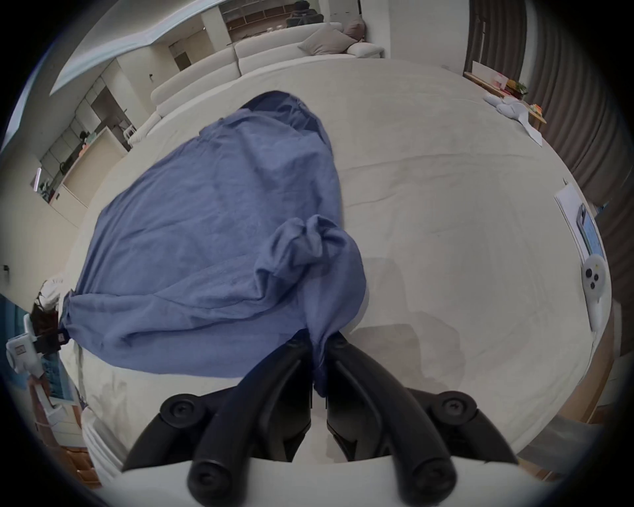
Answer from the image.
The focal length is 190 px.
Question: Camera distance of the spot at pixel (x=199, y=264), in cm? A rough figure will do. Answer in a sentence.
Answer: From the lens, the spot at pixel (x=199, y=264) is about 15 cm away.

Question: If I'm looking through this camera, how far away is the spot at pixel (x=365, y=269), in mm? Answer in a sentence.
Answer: The spot at pixel (x=365, y=269) lies at roughly 141 mm from the camera.

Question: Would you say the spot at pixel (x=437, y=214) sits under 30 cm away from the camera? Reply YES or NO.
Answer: YES

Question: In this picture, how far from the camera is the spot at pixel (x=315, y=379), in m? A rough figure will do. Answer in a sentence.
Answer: The distance between the lens and the spot at pixel (x=315, y=379) is 0.08 m.

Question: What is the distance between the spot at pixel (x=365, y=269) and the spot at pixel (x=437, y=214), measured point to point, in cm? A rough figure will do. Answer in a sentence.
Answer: The spot at pixel (x=365, y=269) and the spot at pixel (x=437, y=214) are 9 cm apart.

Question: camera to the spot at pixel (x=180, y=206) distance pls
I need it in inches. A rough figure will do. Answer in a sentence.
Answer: Seen from the camera, the spot at pixel (x=180, y=206) lies at a depth of 7 in.

